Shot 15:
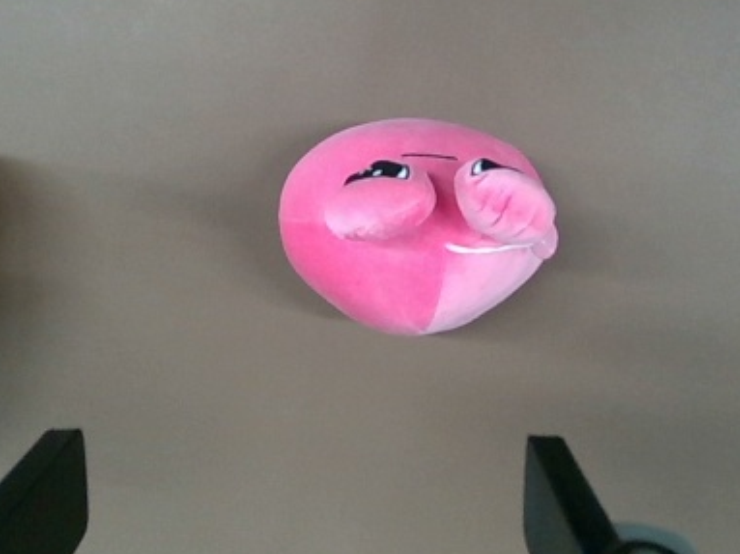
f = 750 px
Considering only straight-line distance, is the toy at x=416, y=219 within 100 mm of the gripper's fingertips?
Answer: No
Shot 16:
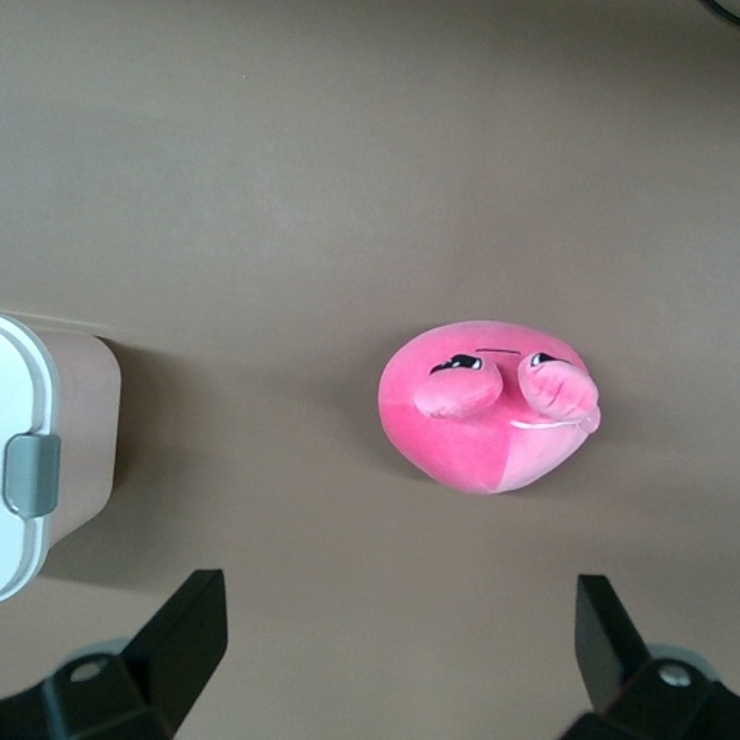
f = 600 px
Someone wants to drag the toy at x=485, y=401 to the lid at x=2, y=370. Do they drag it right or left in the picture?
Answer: Left
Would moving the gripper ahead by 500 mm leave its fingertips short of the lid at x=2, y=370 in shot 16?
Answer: No
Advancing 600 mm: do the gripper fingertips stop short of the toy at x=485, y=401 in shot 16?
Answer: No
